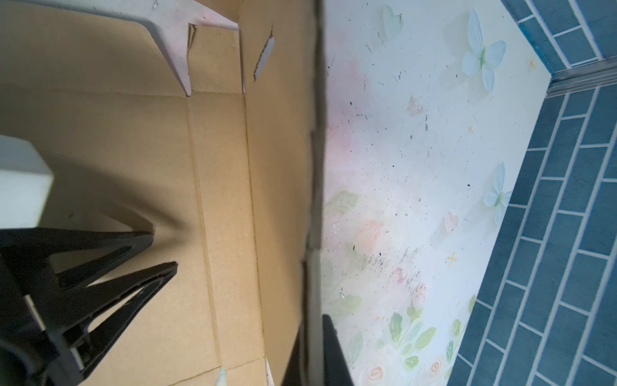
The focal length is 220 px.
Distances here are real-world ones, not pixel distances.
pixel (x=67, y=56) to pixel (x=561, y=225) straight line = 72.3 cm
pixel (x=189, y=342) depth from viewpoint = 22.6 cm
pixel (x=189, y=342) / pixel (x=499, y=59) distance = 59.0 cm
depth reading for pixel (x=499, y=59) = 36.8 cm
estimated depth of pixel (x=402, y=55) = 28.9 cm
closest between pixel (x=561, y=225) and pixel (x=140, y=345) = pixel (x=140, y=345)
